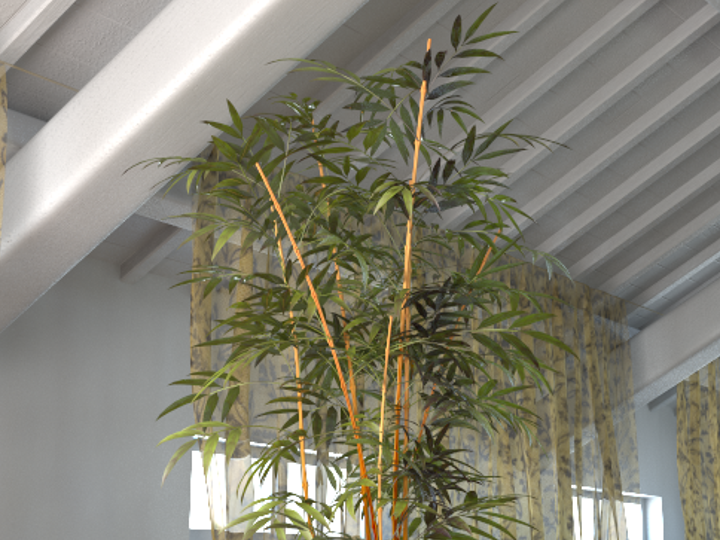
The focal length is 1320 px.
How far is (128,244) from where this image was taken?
5665 mm

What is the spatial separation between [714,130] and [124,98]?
3.42 meters

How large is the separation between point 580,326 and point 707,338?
404 cm

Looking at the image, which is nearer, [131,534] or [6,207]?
[6,207]

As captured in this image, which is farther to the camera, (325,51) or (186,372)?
(186,372)

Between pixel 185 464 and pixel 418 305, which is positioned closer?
pixel 418 305

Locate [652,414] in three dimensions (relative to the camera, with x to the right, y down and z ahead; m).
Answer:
(2.17, 1.07, 9.69)

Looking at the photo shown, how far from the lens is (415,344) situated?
147 inches

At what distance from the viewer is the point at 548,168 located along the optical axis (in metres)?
6.37

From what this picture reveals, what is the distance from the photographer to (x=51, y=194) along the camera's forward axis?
4.32 m

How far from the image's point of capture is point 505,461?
14.2 metres

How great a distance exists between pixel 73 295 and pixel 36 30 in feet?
4.88

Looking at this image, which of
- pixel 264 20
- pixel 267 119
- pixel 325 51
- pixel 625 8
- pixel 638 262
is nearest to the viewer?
pixel 267 119

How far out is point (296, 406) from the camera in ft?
29.7

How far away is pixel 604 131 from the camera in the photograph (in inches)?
247

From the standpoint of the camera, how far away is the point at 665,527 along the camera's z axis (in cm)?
960

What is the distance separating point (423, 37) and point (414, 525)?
6.84 feet

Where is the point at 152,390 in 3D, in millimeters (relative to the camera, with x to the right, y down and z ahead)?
(-904, 526, 5817)

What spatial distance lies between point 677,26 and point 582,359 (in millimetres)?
6514

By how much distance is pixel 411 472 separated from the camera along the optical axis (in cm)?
355

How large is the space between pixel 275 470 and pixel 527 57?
7.63 ft

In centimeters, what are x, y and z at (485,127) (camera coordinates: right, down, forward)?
(55, -63, 577)

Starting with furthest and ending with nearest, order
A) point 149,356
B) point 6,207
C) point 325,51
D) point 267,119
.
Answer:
point 149,356 → point 325,51 → point 6,207 → point 267,119
